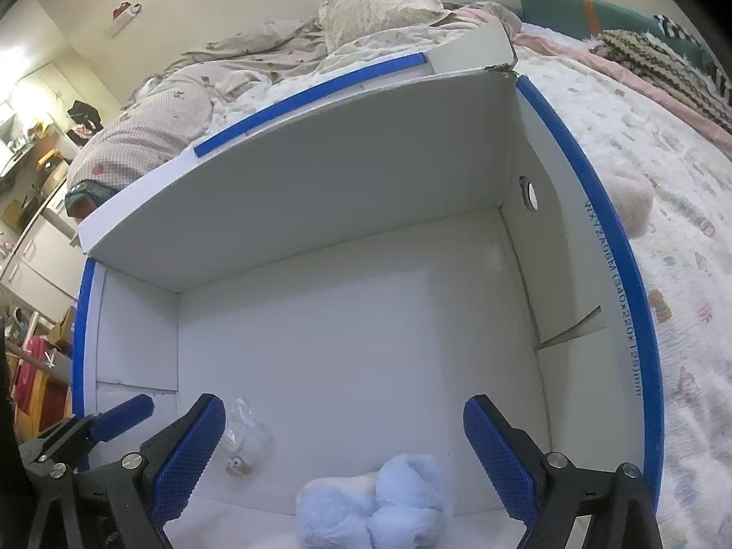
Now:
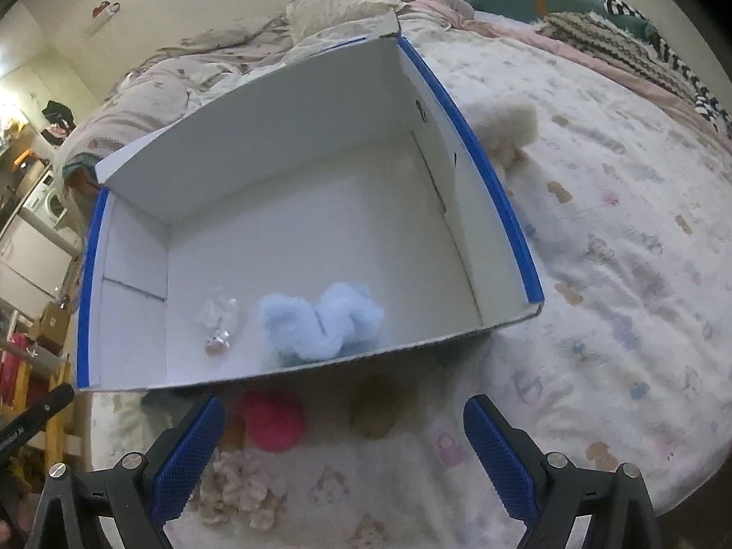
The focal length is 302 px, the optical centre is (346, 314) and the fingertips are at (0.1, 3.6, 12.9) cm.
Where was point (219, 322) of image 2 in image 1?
[242, 445]
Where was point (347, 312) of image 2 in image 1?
[410, 535]
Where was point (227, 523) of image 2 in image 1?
out of view
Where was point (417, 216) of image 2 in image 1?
[506, 343]
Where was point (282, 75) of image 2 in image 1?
[340, 110]
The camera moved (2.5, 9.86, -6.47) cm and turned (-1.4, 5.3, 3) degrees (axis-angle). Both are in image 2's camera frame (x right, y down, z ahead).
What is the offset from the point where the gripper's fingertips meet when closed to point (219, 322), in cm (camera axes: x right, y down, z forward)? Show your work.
In image 1: (242, 445)
Lens distortion: too large to triangulate
Depth ≈ 28.2 cm
Right of the camera ≈ -12.6 cm
Down from the camera ≈ 0.9 cm
Offset = (right, down, depth) - fingertips = (-12.6, 0.9, 28.2) - (0.1, 3.6, 12.9) = (-12.7, -2.7, 15.3) cm
Between the fingers? no
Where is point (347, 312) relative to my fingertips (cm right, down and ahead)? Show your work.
In image 1: (410, 535)
Lens distortion: too large to triangulate
Depth ≈ 17.9 cm
Right of the camera = (x - centre x) · depth / focal length = (347 - 346) · 17.9 / 302 = 0.1 cm
Down from the camera = (y - centre y) · depth / focal length = (312 - 314) · 17.9 / 302 = -0.1 cm
Offset = (right, down, depth) - fingertips = (0.1, -0.1, 17.9) - (0.1, 3.6, 12.9) = (0.0, -3.7, 5.0) cm
Between the fingers? no
